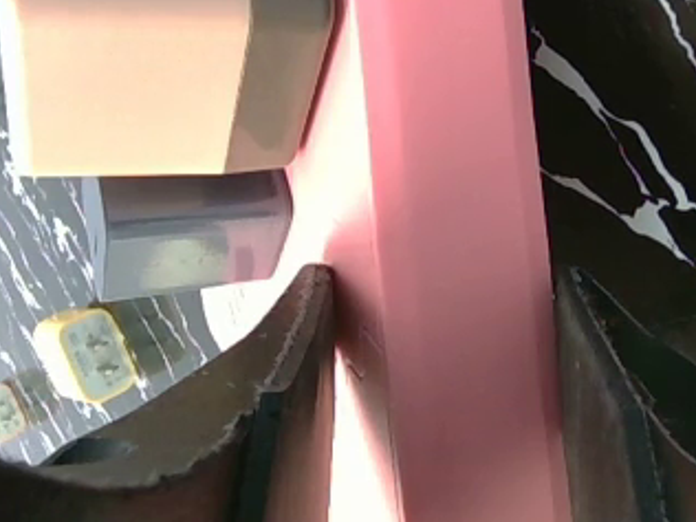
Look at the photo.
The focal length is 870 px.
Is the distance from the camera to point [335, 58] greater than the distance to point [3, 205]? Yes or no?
No.
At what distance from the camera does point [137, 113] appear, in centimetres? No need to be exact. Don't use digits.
Thirteen centimetres.
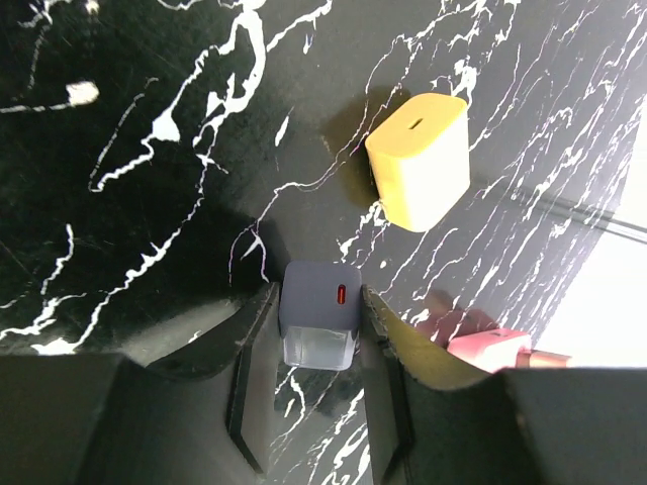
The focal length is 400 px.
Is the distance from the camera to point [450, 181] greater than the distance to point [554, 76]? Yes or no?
No.
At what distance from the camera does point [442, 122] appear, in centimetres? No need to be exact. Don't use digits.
Fifteen centimetres.
